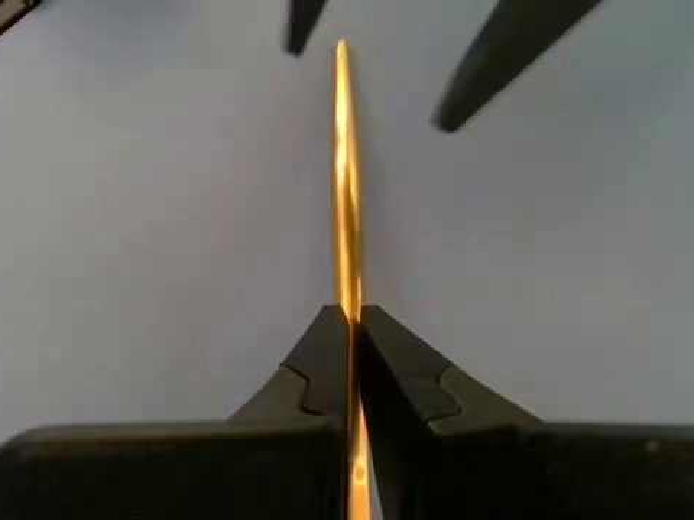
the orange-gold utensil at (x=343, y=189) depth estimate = 15 centimeters
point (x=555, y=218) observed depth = 16 centimeters
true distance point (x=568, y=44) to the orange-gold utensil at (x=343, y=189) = 10 centimeters
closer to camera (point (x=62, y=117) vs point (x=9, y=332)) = Point (x=9, y=332)
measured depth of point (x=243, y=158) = 15 centimeters
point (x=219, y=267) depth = 14 centimeters
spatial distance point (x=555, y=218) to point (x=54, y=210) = 16 centimeters
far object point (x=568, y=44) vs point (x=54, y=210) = Point (x=568, y=44)
